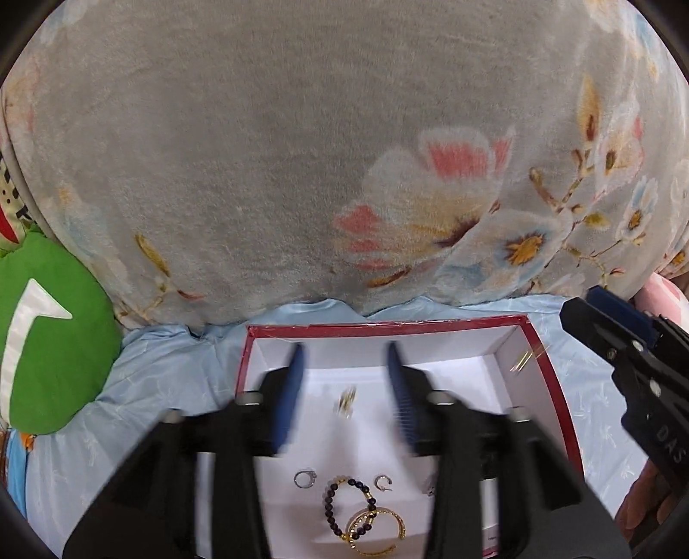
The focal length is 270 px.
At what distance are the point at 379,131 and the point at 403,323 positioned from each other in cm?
18.1

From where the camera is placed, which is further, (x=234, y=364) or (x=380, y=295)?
(x=380, y=295)

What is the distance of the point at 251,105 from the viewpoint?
159 mm

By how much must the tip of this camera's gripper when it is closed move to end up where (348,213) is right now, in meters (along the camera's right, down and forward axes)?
(0.004, -0.097, 0.115)

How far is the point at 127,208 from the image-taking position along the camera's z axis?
0.202 meters

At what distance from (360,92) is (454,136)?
0.283 feet

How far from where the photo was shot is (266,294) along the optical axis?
0.331 metres

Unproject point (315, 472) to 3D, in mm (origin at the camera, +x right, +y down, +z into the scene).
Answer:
(-31, 203, 223)

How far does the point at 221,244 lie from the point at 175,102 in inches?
6.14

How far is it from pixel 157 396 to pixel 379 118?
0.403 metres

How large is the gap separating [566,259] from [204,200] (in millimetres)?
525

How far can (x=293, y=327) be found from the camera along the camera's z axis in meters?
0.256

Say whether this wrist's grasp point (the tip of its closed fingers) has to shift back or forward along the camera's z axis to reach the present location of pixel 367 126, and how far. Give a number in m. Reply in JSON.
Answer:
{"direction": "forward", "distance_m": 0.049}

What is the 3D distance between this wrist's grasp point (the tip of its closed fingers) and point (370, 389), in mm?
197

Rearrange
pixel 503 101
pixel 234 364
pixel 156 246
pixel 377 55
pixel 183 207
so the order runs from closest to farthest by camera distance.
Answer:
1. pixel 377 55
2. pixel 503 101
3. pixel 183 207
4. pixel 156 246
5. pixel 234 364

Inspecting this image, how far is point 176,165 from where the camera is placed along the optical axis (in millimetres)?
184

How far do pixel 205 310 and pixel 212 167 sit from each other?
0.215 m

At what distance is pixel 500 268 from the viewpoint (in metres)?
0.331

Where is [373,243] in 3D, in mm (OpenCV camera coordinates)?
(30, -38, 278)

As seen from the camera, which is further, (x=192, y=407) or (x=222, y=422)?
(x=192, y=407)

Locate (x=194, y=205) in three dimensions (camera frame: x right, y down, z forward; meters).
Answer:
(-0.143, -0.071, 0.218)

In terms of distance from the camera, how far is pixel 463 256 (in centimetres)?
31.4

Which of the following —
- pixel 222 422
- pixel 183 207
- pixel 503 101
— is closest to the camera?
pixel 222 422

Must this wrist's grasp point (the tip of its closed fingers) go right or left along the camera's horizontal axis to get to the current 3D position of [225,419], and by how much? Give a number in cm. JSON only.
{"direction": "left", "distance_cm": 3.7}

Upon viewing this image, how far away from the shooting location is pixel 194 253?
0.260 m

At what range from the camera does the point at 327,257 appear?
0.962 ft

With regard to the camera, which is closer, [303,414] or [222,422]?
[222,422]
